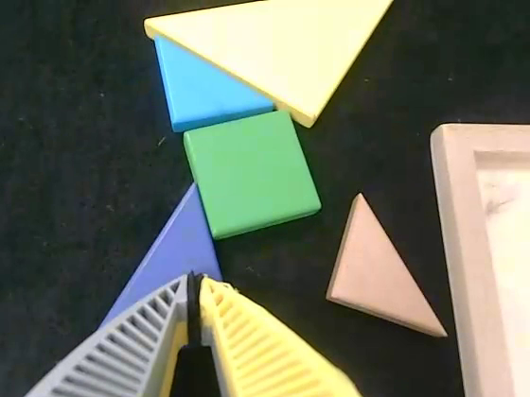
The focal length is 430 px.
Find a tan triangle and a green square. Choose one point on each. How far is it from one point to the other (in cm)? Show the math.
Tan triangle: at (373, 283), depth ≈ 12.7 cm
Green square: at (247, 163), depth ≈ 13.5 cm
Offset across the image ≈ 5.1 cm
Depth offset = 13.5 - 12.7 = 0.8 cm
Distance = √(offset across the image² + depth offset²) = √(5.1² + 0.8²) = 5.2 cm
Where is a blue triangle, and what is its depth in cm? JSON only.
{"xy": [182, 250], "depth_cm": 12.6}
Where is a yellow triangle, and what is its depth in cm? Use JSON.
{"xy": [293, 49], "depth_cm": 14.8}
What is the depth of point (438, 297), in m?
0.13
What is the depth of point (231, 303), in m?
0.12
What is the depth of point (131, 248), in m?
0.14
